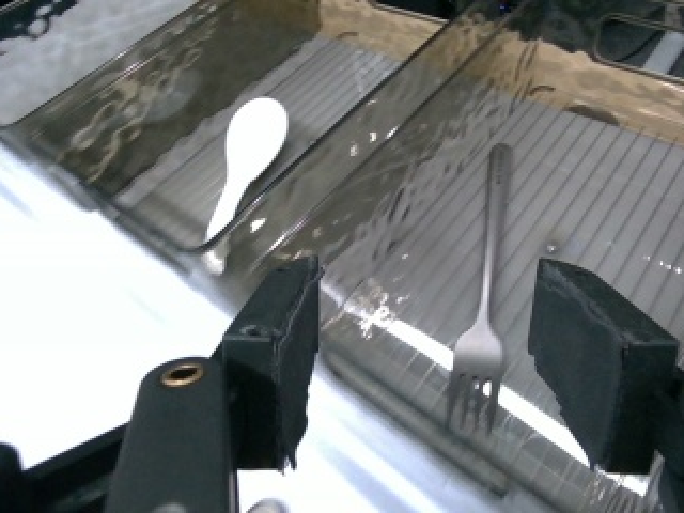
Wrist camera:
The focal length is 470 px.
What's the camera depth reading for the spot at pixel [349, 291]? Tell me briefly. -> Maybe 25.3 cm.
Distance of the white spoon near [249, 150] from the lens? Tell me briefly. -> Looks like 32.0 cm.
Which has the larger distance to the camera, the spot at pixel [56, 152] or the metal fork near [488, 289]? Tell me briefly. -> I'd go with the spot at pixel [56, 152].
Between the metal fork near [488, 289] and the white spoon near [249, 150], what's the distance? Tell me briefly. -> 18.4 cm or so.
